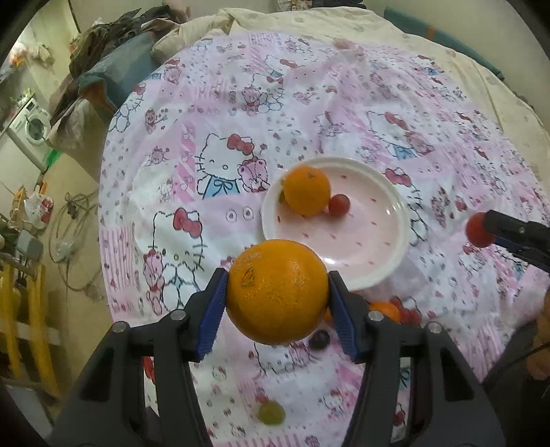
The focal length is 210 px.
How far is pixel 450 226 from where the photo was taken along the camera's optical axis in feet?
0.865

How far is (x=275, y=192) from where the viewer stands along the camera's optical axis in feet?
0.930

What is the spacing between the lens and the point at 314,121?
33.8 cm

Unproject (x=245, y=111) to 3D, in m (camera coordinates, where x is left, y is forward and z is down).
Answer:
(0.060, 0.370, -0.211)

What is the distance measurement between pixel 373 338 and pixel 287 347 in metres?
0.177

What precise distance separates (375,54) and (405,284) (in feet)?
2.454

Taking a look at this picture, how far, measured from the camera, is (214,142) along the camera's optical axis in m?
0.331

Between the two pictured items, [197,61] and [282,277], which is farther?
[197,61]

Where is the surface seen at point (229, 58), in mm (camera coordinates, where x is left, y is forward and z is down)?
(126, 437, -436)

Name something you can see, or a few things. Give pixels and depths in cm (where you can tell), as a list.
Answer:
- pink cartoon-print cloth (213,137): 33.5 cm
- pink plate (364,254): 25.4 cm
- green grape (271,413)
- small red tomato (339,205): 26.9 cm

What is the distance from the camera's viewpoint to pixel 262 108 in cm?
37.4

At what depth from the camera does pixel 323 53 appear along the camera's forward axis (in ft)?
1.638

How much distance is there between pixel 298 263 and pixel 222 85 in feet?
1.400

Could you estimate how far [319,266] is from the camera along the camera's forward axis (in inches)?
4.20

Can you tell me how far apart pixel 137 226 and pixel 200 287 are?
0.131 m

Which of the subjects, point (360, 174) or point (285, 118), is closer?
point (360, 174)

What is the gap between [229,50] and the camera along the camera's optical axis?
18.00 inches

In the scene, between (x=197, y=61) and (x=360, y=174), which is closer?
(x=360, y=174)
